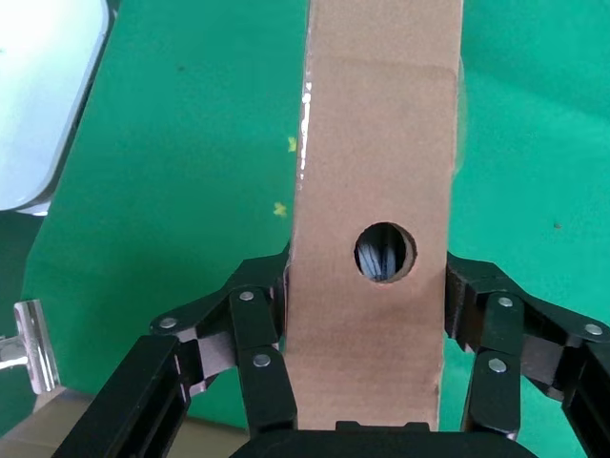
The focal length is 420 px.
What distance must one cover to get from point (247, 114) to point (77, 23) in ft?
0.582

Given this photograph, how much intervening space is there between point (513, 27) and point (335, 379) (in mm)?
401

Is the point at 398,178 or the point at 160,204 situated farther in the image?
the point at 160,204

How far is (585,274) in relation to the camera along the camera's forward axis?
37.5 cm

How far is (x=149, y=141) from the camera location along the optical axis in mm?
379

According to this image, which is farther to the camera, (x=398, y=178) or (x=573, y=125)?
(x=573, y=125)

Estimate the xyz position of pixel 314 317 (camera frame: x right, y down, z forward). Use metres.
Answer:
(0.003, 0.028, 0.132)

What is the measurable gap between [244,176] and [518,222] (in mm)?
258

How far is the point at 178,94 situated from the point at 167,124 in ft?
0.093

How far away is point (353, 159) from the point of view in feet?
0.437

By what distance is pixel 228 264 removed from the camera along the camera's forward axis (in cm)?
37.8

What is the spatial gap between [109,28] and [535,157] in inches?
16.30

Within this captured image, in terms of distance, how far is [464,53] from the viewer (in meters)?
0.385

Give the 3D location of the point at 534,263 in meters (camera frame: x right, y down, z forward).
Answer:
(0.217, 0.033, 0.376)

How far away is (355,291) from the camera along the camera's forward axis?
5.20 inches

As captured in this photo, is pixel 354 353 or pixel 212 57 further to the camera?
pixel 212 57

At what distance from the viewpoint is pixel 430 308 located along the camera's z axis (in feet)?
0.432

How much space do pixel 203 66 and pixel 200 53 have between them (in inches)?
0.46

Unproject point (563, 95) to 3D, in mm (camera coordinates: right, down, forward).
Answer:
(250, -129, 383)

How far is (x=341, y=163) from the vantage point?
133 millimetres

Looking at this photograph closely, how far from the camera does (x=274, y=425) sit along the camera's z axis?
0.078 meters
